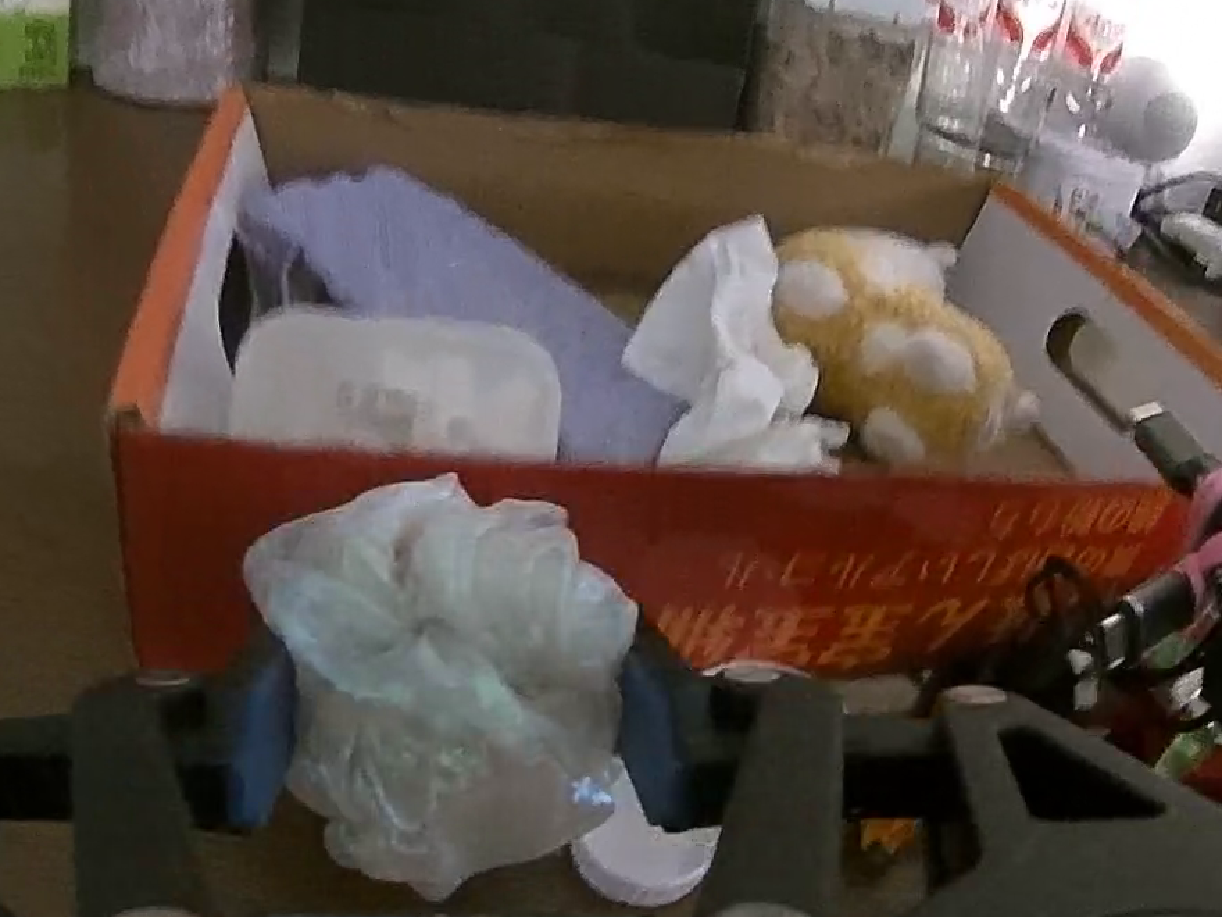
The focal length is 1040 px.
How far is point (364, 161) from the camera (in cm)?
38.6
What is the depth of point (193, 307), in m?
0.24
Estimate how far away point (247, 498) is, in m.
0.18
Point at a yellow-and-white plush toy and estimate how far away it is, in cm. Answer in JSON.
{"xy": [901, 336], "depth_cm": 30.9}
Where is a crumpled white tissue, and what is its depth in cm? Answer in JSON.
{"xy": [728, 336], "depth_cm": 31.0}
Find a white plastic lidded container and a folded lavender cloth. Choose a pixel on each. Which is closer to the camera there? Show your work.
White plastic lidded container: at (395, 392), depth ≈ 20.0 cm
Folded lavender cloth: at (457, 281), depth ≈ 32.7 cm
Compare the depths: 20.0 < 32.7
Answer: white plastic lidded container
